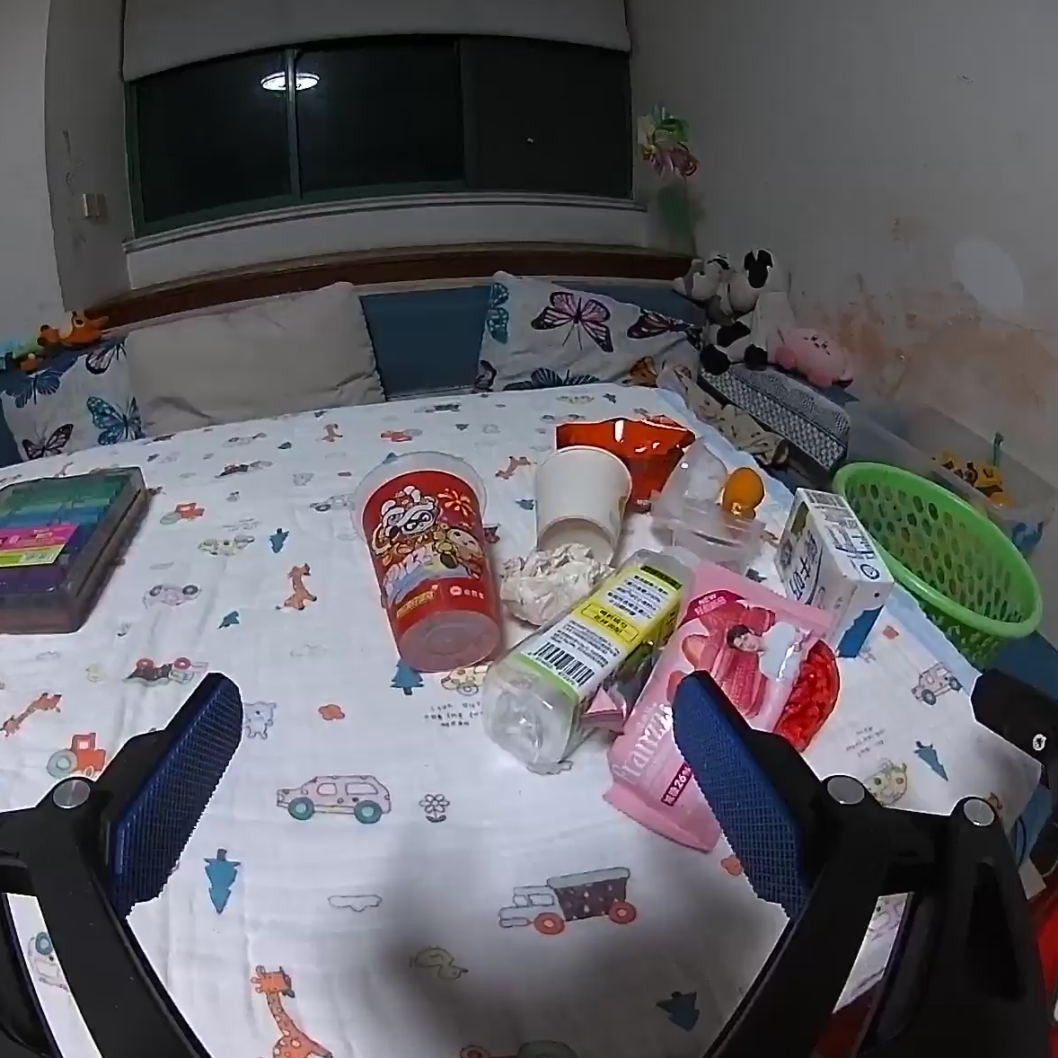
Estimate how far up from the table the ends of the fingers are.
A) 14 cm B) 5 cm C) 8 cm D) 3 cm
A)
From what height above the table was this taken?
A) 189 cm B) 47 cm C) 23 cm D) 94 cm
C)
